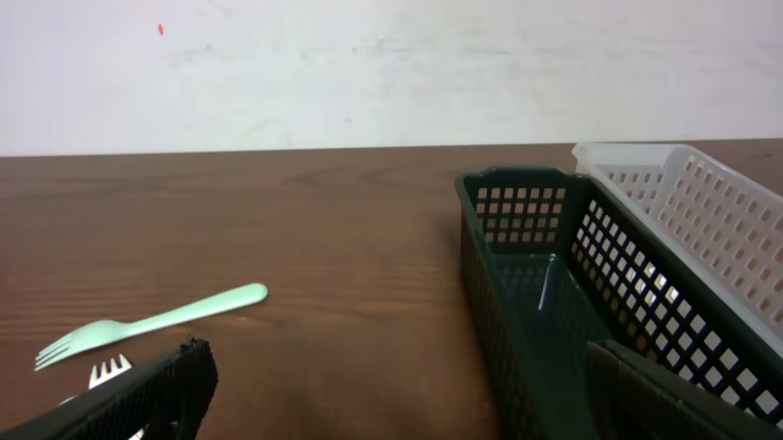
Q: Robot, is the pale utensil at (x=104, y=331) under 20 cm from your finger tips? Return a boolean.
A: False
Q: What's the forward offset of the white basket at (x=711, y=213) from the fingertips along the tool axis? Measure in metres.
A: About 0.254 m
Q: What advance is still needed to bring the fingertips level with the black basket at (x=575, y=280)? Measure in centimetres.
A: About 22.9 cm
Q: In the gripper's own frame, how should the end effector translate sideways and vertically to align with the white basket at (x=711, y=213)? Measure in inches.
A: 11.4 in right, 3.1 in down
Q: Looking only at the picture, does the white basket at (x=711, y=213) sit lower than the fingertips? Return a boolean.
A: False
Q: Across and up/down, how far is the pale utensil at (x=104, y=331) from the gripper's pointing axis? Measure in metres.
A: 0.215 m left, 0.130 m down
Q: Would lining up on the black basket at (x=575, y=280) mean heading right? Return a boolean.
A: True
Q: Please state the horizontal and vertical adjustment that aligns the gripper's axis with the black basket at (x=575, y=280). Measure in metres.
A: 0.165 m right, 0.135 m down
